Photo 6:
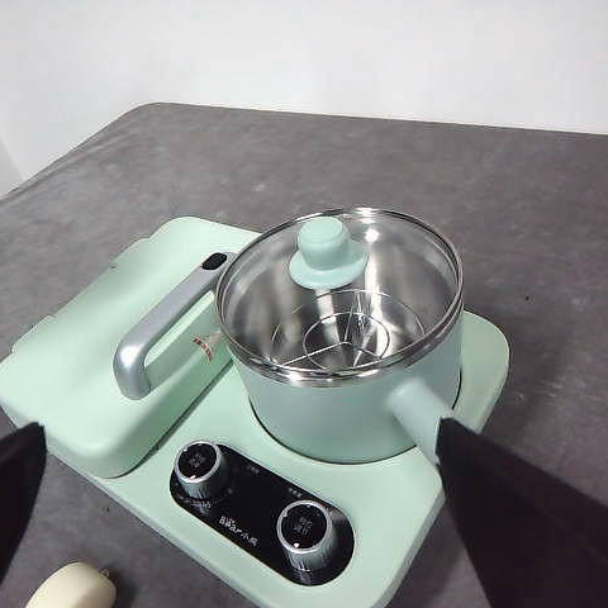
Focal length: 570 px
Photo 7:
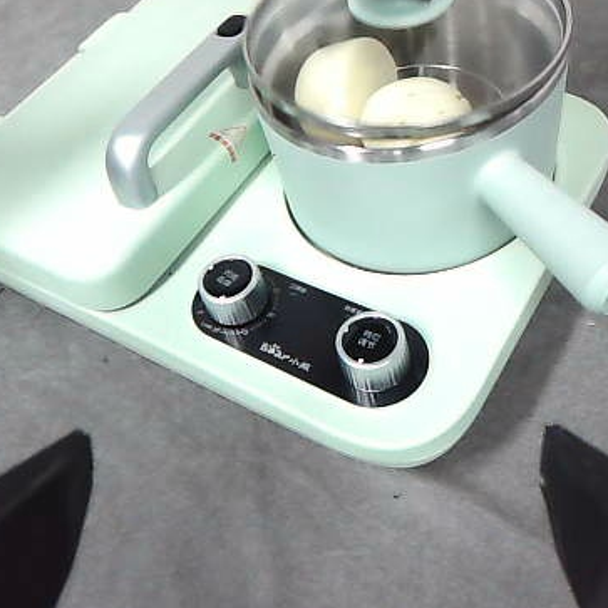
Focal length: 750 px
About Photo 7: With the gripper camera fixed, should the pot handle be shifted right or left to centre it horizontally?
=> Left
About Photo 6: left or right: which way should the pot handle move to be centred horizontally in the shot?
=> Right
